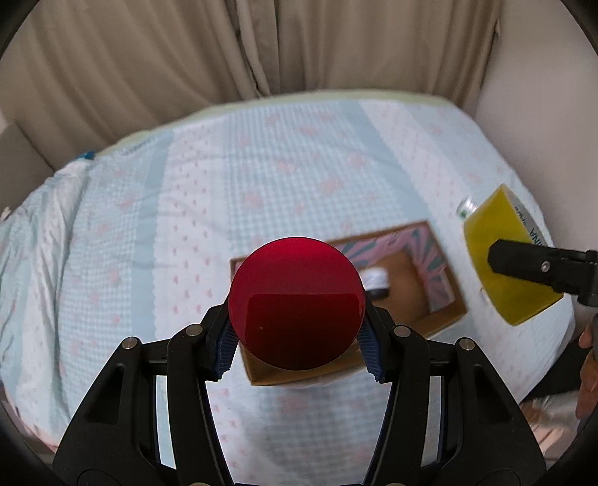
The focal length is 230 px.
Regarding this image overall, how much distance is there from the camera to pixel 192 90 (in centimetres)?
59.2

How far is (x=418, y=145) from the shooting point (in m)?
0.54

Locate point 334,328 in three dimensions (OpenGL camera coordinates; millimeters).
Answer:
(12, -35, -78)

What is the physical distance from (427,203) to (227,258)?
1.415 feet

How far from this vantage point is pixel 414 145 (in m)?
0.54

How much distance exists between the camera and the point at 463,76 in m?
0.65

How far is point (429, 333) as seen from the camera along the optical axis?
24.4 cm

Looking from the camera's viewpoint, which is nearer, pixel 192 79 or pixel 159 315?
pixel 159 315

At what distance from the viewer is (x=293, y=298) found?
7.9cm

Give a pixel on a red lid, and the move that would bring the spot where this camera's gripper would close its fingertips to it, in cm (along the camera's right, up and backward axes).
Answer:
(298,303), offset (-0.1, 0.9, 5.2)

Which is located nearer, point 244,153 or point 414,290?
point 414,290

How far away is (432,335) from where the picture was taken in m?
0.24

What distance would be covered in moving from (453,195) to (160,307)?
0.68 m

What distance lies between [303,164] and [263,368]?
0.41 metres

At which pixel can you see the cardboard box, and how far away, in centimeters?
[446,315], 27.9 centimeters

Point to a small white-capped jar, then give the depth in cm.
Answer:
[375, 283], 33.1 cm

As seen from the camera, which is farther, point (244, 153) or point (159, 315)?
point (244, 153)

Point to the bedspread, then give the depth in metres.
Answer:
(224,178), 0.489 metres

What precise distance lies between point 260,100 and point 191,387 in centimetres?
76.2

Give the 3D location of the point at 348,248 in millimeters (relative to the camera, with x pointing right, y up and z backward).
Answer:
(70, -25, -331)

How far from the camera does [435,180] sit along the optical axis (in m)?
0.49
